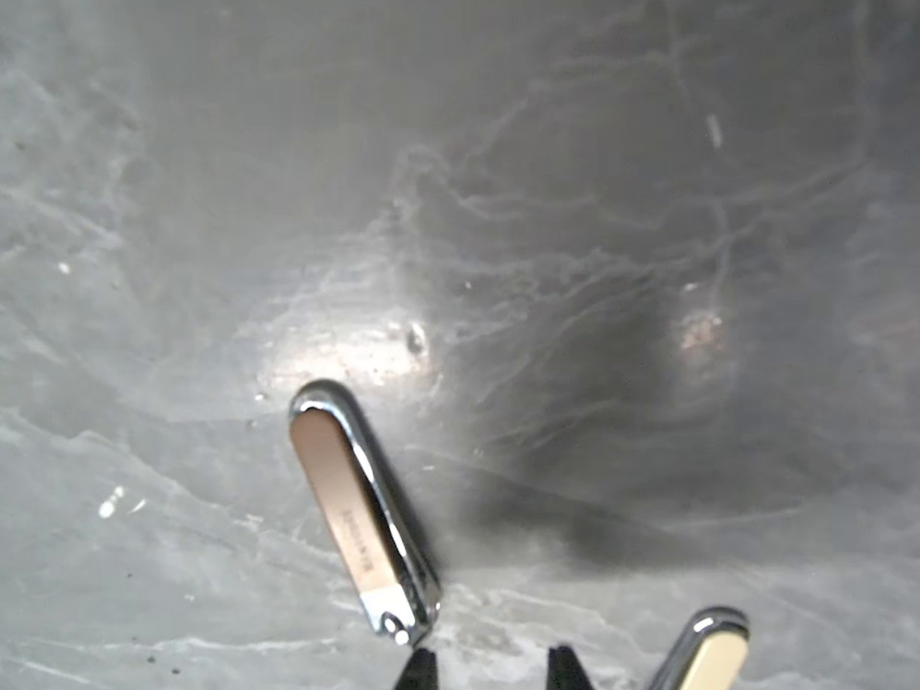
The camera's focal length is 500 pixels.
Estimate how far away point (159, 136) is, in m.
0.075
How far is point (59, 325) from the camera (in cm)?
9.3
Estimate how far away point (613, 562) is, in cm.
10.9
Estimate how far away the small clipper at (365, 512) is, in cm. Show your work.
True size ~ 1.6 cm
Edges: (329, 528), (396, 499)
Apparent size = sqrt((396 - 329)**2 + (528 - 499)**2) = 73 px
Distance = focal length * true size / apparent size = 500 * 1.6 / 73 = 11.0 cm
